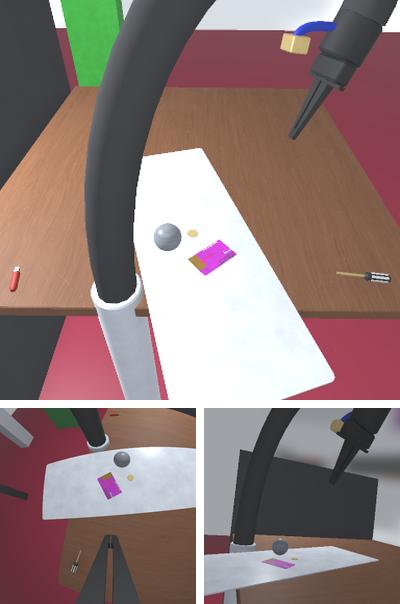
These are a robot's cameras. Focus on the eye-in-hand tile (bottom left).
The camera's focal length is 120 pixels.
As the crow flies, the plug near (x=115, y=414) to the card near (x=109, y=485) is 37.4 cm.
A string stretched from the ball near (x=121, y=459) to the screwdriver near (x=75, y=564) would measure 38.1 cm.
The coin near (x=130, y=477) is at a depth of 37.3 cm.
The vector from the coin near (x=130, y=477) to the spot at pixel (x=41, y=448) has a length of 169.4 cm.
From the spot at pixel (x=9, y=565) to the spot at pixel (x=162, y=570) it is 212.3 cm.
